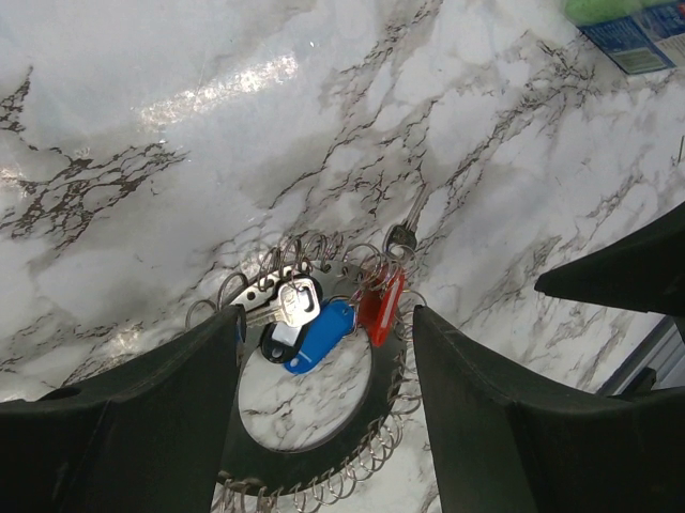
The forward distance from the fingertips along the gripper's pointing direction to the red-tagged key near (377, 309) is 5.8 cm.
Measured along the approach axis, the fingertips are short of the blue-tagged key near (334, 323) by 4.1 cm.
Lining my fingers up with the red-tagged key near (377, 309) takes a sideways move of 2.5 cm to the right.
